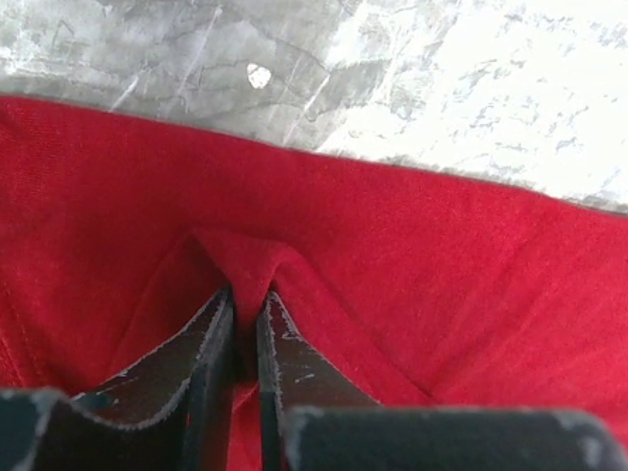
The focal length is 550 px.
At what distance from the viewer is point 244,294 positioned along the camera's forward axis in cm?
15.2

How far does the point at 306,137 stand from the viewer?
0.169 m

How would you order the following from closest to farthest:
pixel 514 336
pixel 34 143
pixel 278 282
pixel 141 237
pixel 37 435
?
1. pixel 37 435
2. pixel 34 143
3. pixel 141 237
4. pixel 278 282
5. pixel 514 336

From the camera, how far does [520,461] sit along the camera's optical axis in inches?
1.28

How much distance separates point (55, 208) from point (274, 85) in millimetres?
70

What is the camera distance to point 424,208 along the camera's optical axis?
0.639 feet

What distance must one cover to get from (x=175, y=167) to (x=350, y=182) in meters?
0.057

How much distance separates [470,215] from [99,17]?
13.9 cm

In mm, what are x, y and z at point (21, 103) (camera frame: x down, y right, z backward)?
(-33, -72, -130)

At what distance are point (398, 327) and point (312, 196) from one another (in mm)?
70

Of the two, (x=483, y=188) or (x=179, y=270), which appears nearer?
(x=179, y=270)

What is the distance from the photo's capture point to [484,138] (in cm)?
19.8

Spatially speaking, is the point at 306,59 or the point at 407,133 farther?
the point at 407,133

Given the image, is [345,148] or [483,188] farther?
[483,188]

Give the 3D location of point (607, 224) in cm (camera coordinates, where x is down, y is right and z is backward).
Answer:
(-0.4, 12.2, -23.9)

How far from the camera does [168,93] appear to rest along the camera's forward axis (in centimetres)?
14.6

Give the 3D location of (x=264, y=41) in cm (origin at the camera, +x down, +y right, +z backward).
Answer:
(-5.3, -1.4, -15.1)

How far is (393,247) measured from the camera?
19.6 cm

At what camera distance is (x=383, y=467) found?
3.2 centimetres

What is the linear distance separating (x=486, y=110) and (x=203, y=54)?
3.91 inches

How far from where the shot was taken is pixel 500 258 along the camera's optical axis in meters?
0.220

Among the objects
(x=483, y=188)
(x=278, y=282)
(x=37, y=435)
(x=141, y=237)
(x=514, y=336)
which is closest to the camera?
(x=37, y=435)

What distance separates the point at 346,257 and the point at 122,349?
0.259 feet
